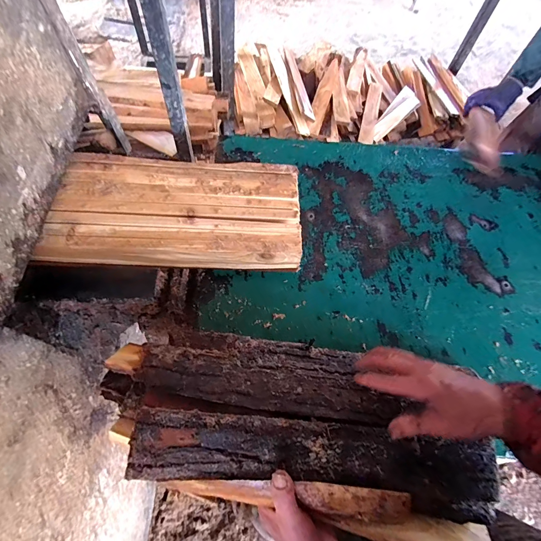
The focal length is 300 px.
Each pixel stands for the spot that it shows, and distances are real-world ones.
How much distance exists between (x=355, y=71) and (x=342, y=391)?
171.8 cm

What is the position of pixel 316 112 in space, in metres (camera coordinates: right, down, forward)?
(0.216, -0.735, 1.403)

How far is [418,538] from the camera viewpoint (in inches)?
14.30

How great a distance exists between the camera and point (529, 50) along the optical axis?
87.6 cm

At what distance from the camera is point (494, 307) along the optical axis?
57.7 centimetres

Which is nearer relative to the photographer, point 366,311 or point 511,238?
point 366,311

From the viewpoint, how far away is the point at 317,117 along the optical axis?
1.397 m

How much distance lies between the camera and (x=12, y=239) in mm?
389

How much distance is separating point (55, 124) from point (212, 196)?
25.9 centimetres

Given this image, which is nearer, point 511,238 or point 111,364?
point 111,364

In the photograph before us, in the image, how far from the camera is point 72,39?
0.496 meters

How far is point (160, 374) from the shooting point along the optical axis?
0.394 metres

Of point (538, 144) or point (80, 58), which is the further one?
point (538, 144)

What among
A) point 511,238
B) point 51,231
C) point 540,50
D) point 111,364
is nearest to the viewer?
point 111,364

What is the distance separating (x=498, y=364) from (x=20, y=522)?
0.775m

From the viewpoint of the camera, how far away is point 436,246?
632 millimetres

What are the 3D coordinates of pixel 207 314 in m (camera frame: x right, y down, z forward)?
(-0.110, 0.077, 0.526)

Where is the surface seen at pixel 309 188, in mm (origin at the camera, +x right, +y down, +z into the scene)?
(88, -184, 677)

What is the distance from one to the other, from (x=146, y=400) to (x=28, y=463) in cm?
22.5

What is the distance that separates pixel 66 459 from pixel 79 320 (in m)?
0.240

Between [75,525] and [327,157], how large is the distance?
2.989ft

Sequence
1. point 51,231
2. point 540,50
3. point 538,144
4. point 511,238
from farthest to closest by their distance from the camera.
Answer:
1. point 538,144
2. point 540,50
3. point 511,238
4. point 51,231

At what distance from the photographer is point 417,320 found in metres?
0.554
